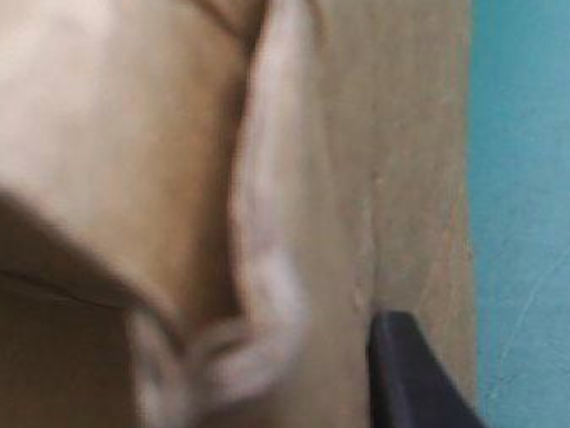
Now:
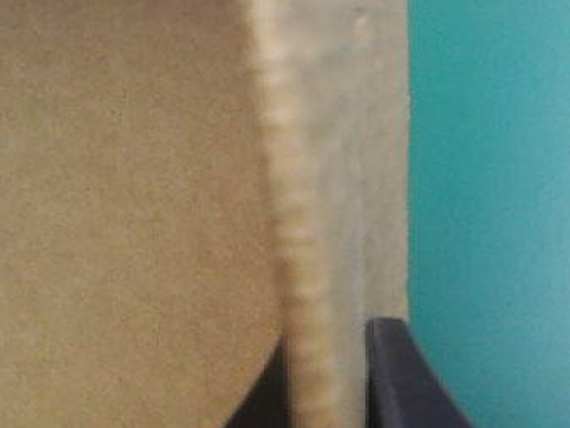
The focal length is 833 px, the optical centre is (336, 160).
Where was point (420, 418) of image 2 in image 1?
on the gripper
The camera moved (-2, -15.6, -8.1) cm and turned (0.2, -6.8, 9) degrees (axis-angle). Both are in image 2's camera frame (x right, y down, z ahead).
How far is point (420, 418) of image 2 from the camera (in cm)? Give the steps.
Same point in image 1: it moves with the camera, so can't triangulate
Depth by eye ~ 9.0 cm
